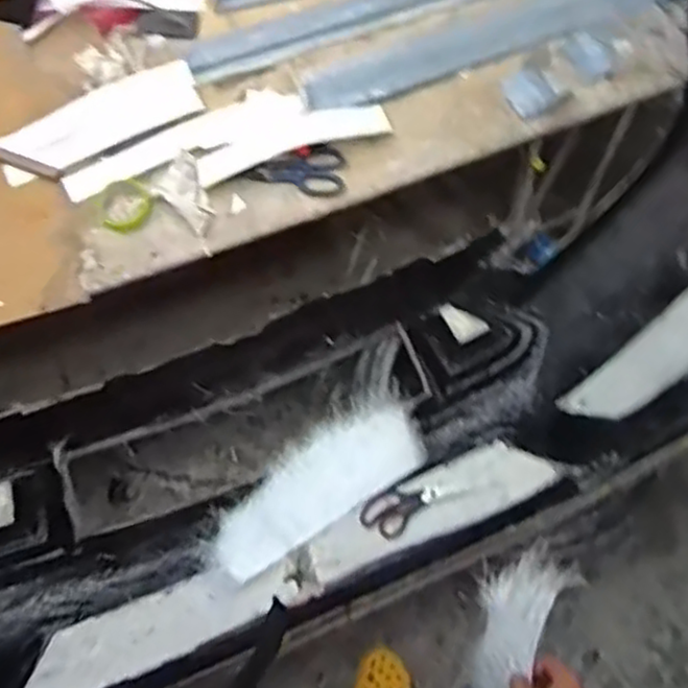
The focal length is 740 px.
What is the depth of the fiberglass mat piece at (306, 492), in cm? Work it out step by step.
Endpoints: (212, 555), (414, 421)
Real span: about 41.9 cm
Span in pixels = sqrt((414 - 212)^2 + (555 - 421)^2) = 242 px
Distance = focal length * real span / span in pixels = 740 * 41.9 / 242 = 128.1 cm
